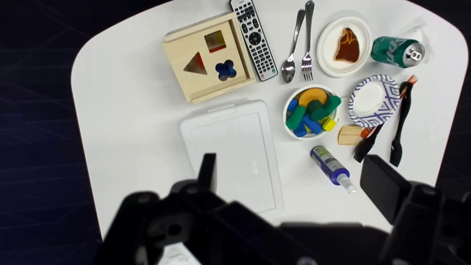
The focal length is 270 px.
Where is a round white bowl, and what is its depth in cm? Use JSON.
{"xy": [309, 138], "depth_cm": 72.4}
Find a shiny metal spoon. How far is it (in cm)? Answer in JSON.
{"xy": [289, 70], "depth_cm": 67.9}
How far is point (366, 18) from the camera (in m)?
0.679
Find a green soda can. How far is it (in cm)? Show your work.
Pixel: (391, 51)
Endpoints: (372, 49), (424, 55)
Size in pixels = √((424 - 372)² + (55 - 49)²) = 52 px
Real size ≈ 11.9 cm
Depth = focal length · real size / size in pixels = 270 · 11.9 / 52 = 61.8 cm
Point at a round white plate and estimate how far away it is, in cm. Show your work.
Pixel: (326, 48)
Endpoints: (316, 56), (371, 38)
Size in pixels = √((371 - 316)² + (56 - 38)²) = 58 px
Real size ≈ 15.0 cm
Depth = focal length · real size / size in pixels = 270 · 15.0 / 58 = 69.8 cm
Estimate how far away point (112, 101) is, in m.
0.670
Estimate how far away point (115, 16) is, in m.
1.224
